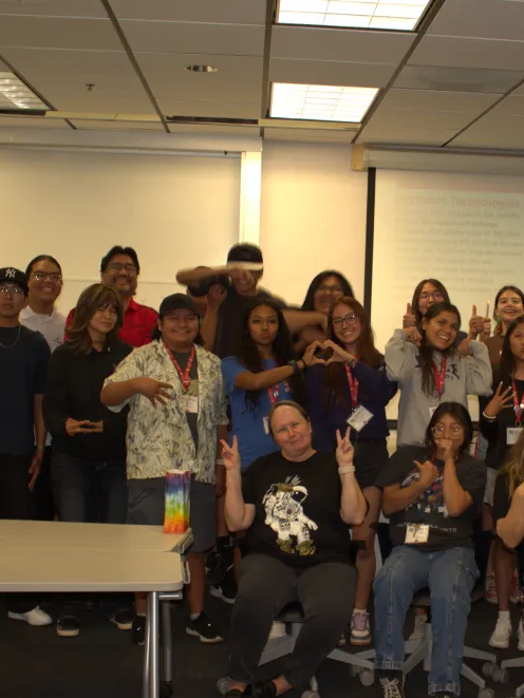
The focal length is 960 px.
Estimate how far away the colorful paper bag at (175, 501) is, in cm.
334.2
